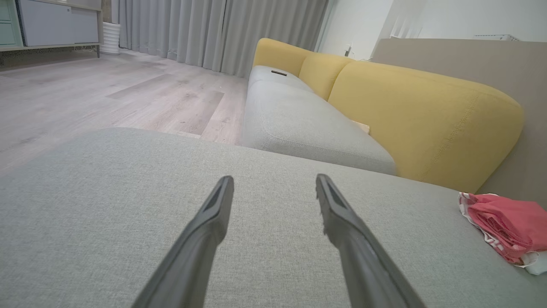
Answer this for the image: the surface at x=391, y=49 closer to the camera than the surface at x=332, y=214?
No
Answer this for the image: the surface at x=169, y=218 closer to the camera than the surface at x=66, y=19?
Yes
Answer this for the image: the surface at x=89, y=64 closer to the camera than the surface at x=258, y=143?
No
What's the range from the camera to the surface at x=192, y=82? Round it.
2.4 m
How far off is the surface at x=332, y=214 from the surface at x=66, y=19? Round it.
2.8 m
